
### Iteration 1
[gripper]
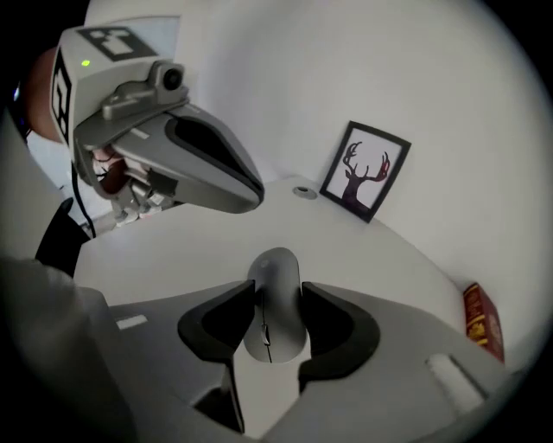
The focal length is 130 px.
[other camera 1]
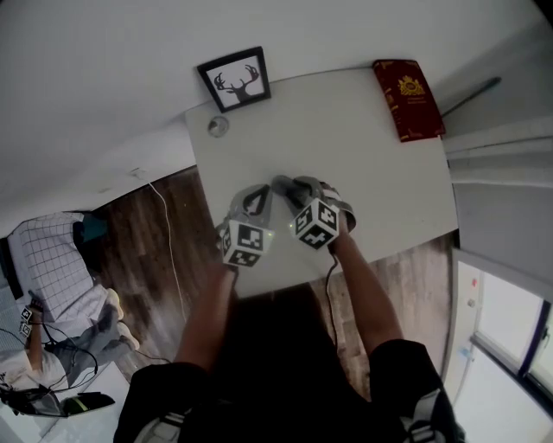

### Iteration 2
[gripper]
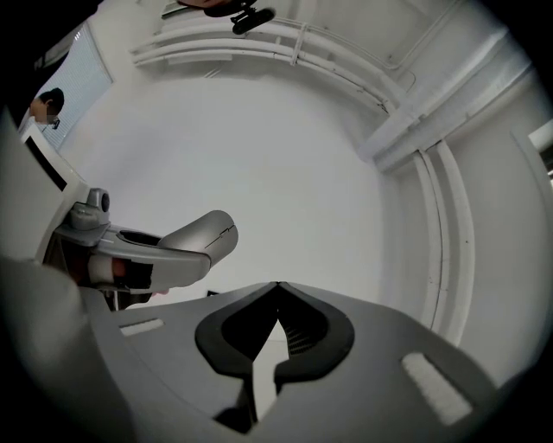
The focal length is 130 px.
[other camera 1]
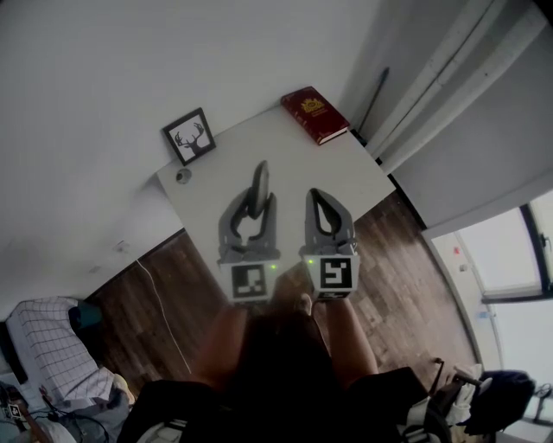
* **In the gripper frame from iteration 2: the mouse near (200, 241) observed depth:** 12.3 cm
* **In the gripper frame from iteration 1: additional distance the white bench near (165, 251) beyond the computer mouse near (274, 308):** 8.3 cm
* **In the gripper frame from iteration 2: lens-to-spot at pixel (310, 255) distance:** 63.7 cm
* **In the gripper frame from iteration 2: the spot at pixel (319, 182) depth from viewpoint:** 74.6 cm
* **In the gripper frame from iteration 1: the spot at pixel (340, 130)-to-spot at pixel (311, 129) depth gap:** 5.6 cm
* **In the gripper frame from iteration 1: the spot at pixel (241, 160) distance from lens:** 9.6 cm
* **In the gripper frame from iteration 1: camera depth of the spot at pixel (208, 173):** 7.1 cm
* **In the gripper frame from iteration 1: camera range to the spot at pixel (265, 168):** 54.9 cm
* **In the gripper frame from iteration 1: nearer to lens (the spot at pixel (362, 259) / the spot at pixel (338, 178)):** The spot at pixel (362, 259)
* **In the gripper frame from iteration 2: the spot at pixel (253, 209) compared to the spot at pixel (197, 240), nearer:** The spot at pixel (197, 240)
